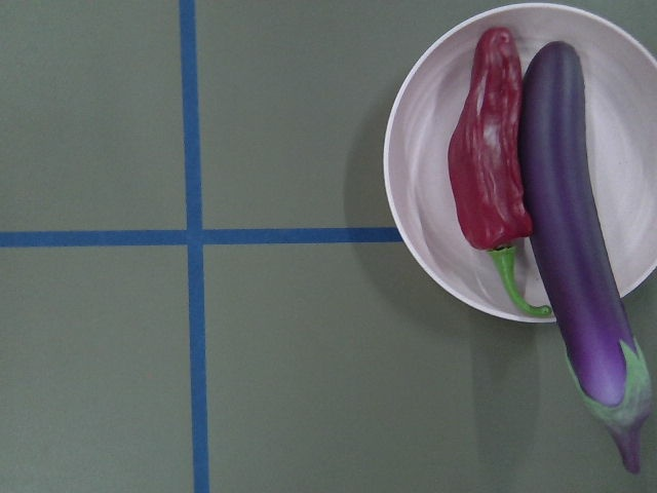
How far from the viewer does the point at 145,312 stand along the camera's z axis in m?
0.31

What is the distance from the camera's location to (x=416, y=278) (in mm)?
320

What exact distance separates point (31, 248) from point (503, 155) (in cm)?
29.9

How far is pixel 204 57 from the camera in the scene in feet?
1.01

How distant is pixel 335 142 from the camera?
1.031ft

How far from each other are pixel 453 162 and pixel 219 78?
15.9cm

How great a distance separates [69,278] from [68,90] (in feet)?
0.39

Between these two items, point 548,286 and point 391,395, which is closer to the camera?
point 548,286

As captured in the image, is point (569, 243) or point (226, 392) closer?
point (569, 243)

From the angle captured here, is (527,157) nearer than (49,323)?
Yes

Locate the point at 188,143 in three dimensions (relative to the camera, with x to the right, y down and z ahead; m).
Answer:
(-0.091, -0.068, 0.309)

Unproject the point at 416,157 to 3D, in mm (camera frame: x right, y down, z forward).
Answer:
(57, -59, 309)

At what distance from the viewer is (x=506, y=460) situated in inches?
12.85

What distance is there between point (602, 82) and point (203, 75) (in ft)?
0.85

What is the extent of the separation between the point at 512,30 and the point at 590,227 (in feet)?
0.43

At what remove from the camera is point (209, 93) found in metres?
0.31

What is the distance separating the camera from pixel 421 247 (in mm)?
298

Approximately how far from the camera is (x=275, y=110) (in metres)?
0.31

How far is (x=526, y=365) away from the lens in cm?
32.5

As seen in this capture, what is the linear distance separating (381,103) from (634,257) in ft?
0.64

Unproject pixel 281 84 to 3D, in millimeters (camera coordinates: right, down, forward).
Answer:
(-30, -107, 311)
